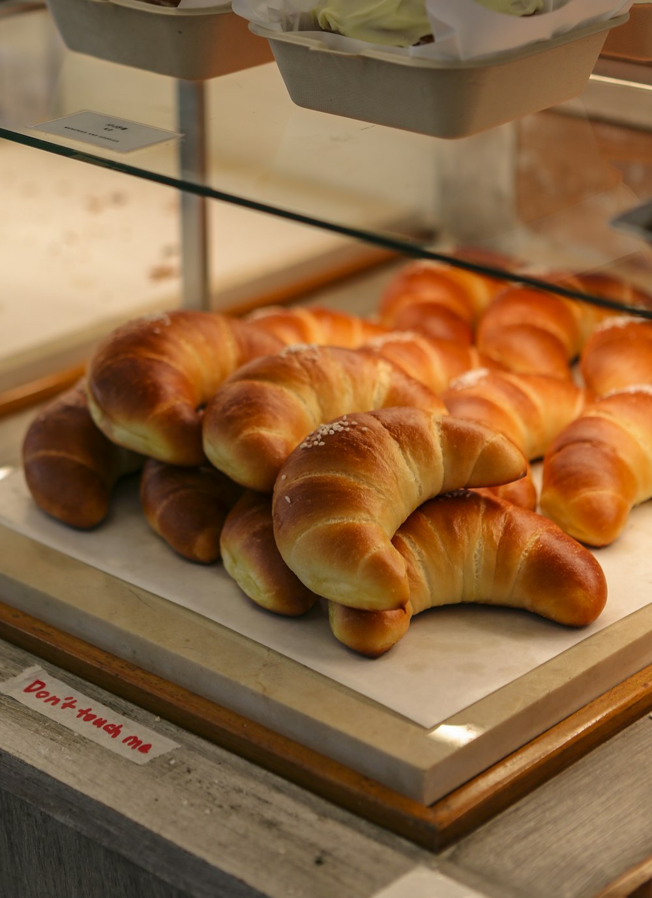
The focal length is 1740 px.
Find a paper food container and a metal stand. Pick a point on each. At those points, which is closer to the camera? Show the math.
Paper food container: pixel (437, 82), depth ~ 80.3 cm
Metal stand: pixel (193, 199), depth ~ 121.9 cm
Compare the depths: 80.3 < 121.9
Answer: paper food container
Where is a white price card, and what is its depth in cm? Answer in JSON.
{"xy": [107, 131], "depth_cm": 91.1}
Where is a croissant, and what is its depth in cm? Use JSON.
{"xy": [480, 569], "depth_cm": 91.2}
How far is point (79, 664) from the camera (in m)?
0.930
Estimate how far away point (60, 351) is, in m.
1.278
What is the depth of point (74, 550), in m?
0.996
